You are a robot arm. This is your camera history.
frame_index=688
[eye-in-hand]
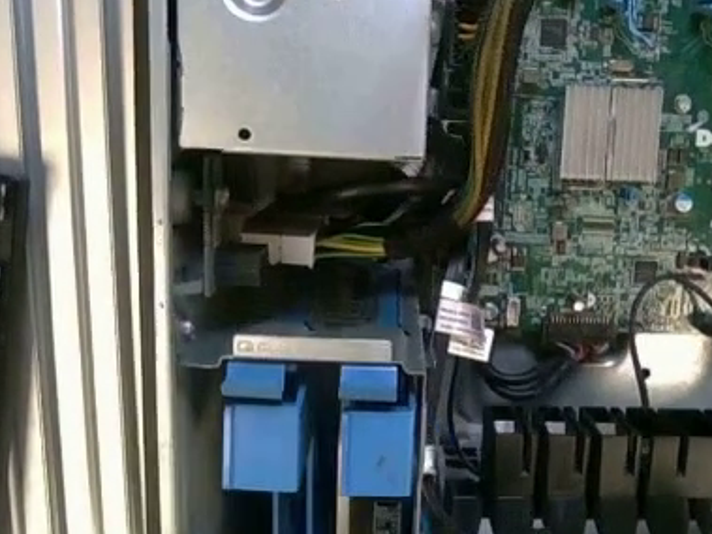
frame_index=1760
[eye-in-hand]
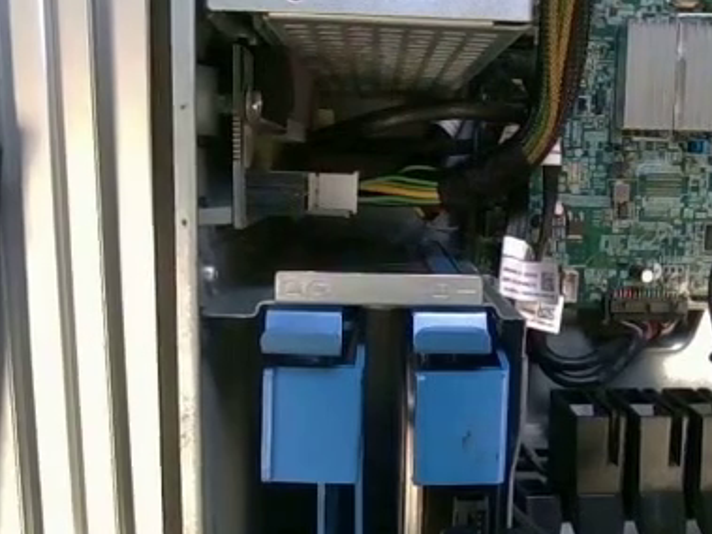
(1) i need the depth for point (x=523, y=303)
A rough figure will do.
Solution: 9 in
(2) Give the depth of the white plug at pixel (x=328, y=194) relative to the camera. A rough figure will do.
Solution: 8 in
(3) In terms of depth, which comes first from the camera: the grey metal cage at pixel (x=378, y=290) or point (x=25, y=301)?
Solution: the grey metal cage at pixel (x=378, y=290)
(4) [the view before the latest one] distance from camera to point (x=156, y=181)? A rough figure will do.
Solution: 7 in
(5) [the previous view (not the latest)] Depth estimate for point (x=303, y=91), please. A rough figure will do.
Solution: 7 in
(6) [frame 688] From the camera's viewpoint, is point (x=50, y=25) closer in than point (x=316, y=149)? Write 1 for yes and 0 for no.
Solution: 0
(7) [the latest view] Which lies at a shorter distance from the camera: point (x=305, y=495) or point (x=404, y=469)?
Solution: point (x=404, y=469)
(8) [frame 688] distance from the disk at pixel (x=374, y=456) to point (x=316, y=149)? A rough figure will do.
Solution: 3 in
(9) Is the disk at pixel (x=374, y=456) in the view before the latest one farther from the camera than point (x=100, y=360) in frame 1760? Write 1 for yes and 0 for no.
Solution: 0
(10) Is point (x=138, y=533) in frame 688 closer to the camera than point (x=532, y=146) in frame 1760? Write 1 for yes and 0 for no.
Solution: 0
